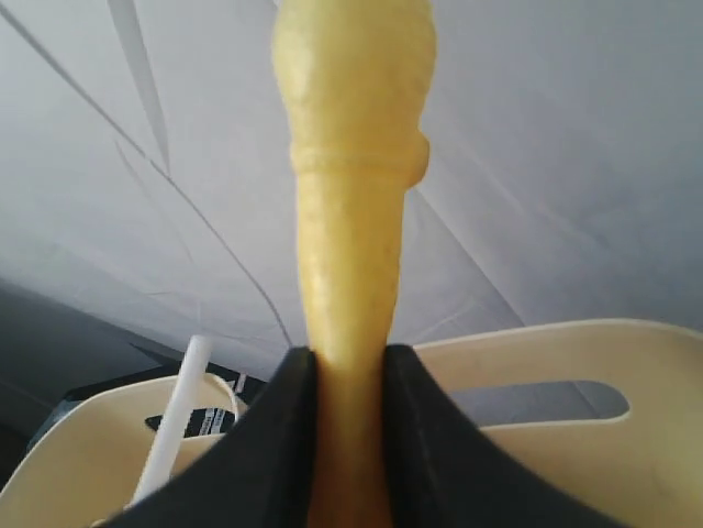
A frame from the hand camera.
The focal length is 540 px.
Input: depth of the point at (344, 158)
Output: 11.2 centimeters
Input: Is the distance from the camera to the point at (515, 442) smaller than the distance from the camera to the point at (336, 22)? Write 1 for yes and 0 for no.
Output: 0
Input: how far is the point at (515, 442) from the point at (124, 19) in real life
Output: 27.8 centimeters
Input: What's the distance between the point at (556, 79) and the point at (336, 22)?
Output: 18.5 centimeters
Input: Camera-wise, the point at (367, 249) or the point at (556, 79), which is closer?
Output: the point at (367, 249)
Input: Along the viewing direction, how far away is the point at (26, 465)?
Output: 30.0 centimeters
